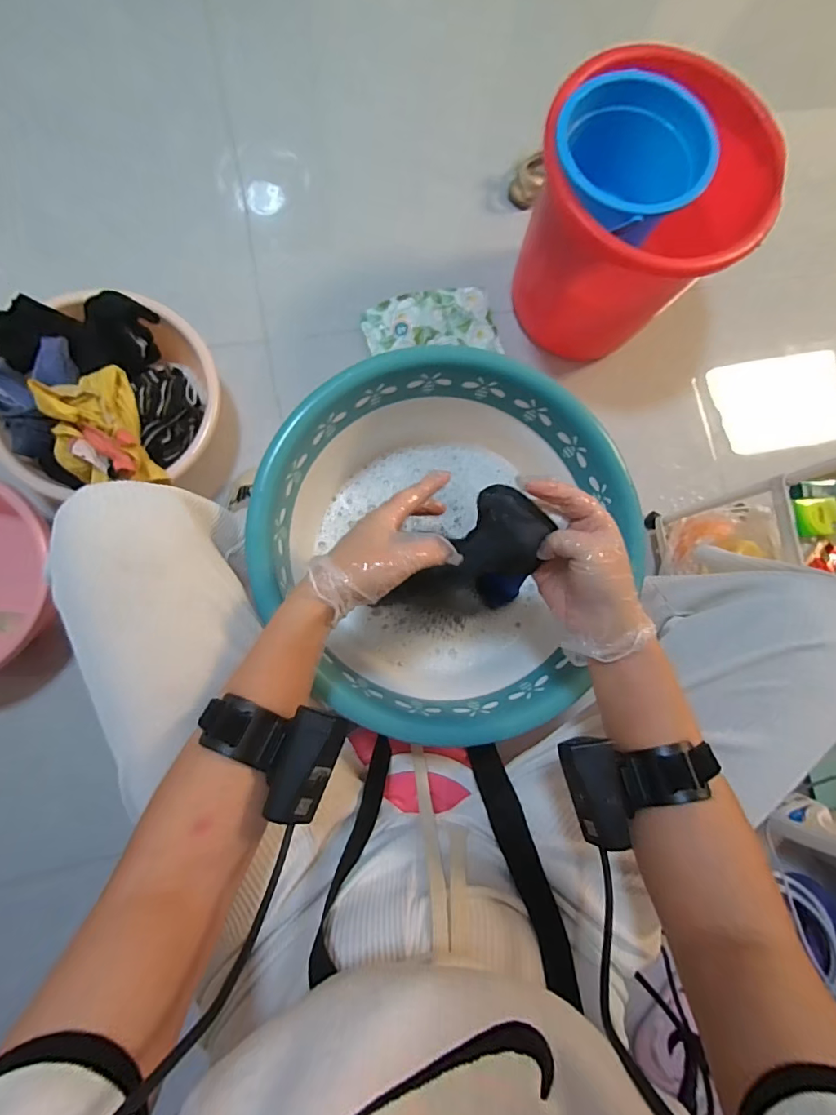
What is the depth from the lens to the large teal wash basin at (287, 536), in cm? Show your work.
Edge pixels: (243, 546), (647, 548)
Real size across the view: about 42.4 cm
Size in the image = sqrt((647 - 243)^2 + (548 - 546)^2) = 404 px
Focal length: about 470 px
Distance from the camera = focal length * real size / size in the image = 470 * 42.4 / 404 = 49.3 cm
